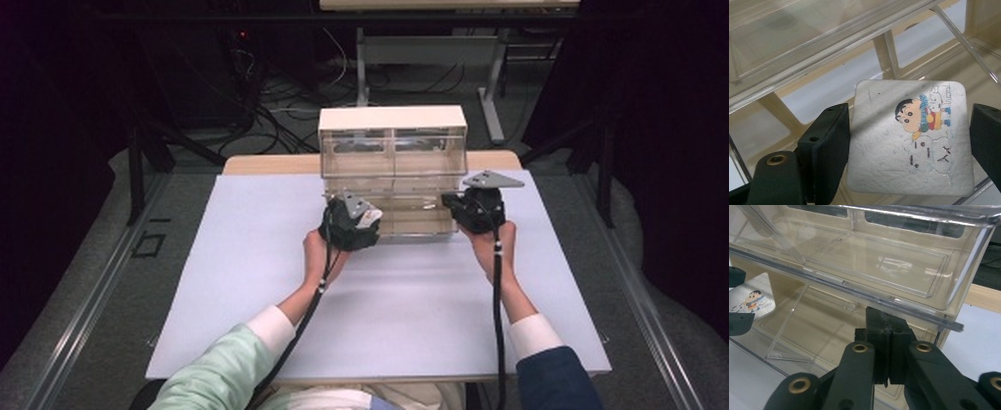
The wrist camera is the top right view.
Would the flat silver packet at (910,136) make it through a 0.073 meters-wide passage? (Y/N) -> Y
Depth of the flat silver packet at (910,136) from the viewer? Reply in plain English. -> In camera coordinates, the flat silver packet at (910,136) has a depth of 8.9 centimeters.
